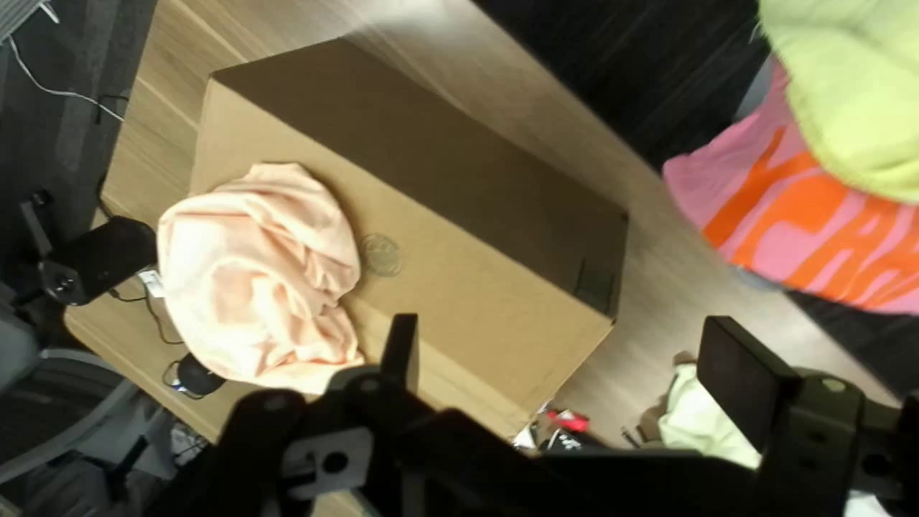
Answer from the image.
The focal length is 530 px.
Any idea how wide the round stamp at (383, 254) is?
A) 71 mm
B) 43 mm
B
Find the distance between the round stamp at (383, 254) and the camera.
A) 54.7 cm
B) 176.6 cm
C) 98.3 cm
A
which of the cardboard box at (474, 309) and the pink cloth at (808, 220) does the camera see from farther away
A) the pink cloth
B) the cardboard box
B
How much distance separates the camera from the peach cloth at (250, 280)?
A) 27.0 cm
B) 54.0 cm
B
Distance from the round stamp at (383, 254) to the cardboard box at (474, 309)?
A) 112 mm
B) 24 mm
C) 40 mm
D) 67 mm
A
